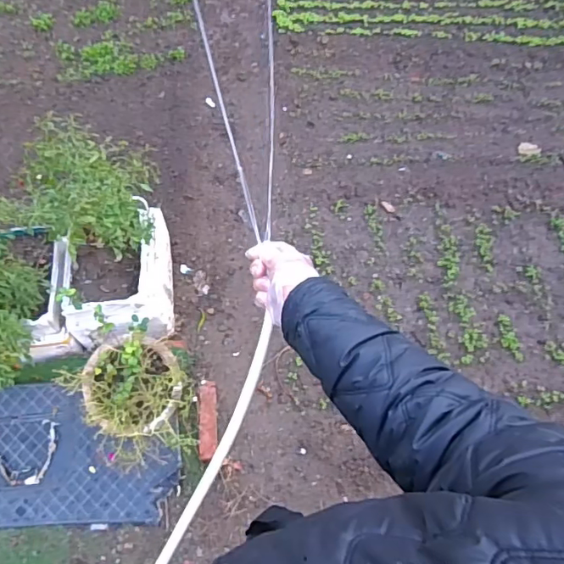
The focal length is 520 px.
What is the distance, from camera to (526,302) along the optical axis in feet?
5.672

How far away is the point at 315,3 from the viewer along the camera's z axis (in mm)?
2402

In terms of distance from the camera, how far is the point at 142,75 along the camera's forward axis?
2.169m

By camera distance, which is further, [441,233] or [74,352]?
[441,233]

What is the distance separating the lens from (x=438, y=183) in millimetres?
1929

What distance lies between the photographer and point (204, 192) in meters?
1.910

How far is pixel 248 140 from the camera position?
6.694 feet

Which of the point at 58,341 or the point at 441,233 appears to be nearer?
the point at 58,341

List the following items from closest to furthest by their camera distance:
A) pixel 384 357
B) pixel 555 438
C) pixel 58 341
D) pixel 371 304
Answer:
pixel 555 438
pixel 384 357
pixel 58 341
pixel 371 304

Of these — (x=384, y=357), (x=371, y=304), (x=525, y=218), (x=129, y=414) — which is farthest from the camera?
(x=525, y=218)

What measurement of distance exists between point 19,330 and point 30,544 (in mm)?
581

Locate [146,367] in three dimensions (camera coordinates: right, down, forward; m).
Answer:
(-0.357, 0.222, 1.313)

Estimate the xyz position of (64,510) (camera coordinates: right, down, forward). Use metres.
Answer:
(-0.610, 0.635, 1.378)

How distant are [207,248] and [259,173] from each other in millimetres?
352

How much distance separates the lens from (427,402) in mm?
474

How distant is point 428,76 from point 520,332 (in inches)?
44.90

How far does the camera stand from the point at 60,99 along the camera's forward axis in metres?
2.103

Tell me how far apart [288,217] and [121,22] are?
4.518 feet

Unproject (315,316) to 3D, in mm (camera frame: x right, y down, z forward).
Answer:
(33, 37, 556)

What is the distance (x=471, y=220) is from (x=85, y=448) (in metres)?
1.454

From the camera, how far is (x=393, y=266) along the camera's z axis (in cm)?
176.6

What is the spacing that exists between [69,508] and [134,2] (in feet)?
7.267

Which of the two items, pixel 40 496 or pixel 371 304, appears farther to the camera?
pixel 371 304
